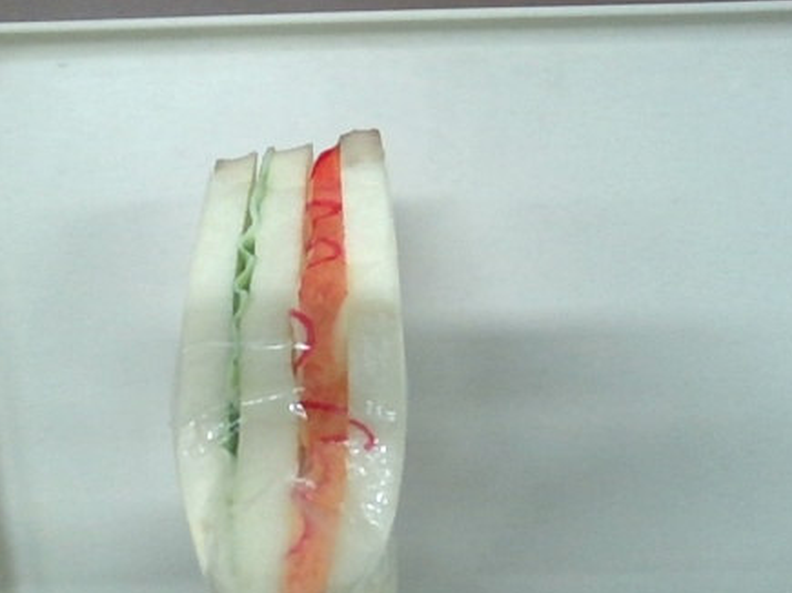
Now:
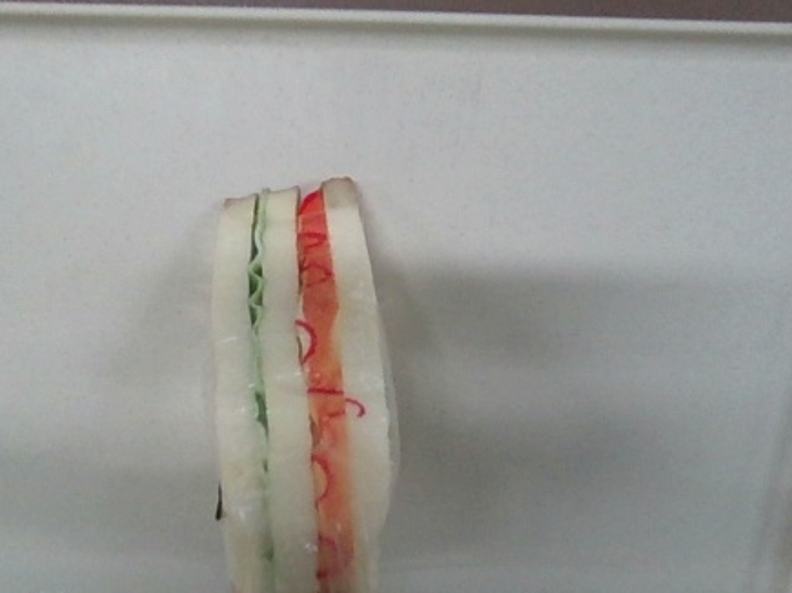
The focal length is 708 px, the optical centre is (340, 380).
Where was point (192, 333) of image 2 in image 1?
hidden
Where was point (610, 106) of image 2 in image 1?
[682, 85]
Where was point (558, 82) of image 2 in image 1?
[632, 66]
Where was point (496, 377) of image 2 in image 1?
[586, 348]
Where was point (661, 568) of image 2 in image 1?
[755, 530]
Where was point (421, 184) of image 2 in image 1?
[510, 168]
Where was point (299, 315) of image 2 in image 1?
moved
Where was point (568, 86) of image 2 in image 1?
[642, 69]
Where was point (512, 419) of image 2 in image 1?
[603, 388]
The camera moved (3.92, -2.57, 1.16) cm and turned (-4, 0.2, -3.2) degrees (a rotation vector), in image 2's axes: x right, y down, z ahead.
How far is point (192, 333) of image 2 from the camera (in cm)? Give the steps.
Same point in image 1: hidden, so can't triangulate
Estimated depth ~ 26.2 cm
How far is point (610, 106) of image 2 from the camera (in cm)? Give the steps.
Same point in image 1: (682, 85)
Lens distortion: small
With the camera's turn undone = (682, 85) rotated by (4, -0.2, 3.2) degrees = (707, 46)
Disparity in x = 707 - 610 = 97 px
Pixels from centre = 707 - 340 = 367 px
Depth = (focal length * move right - pixels from centre * move ahead) / disparity = (708 * 3.92 - 367 * 1.16) / 97 = (2775.36 - 425.72) / 97 = 2349.64 / 97 = 24.2 cm
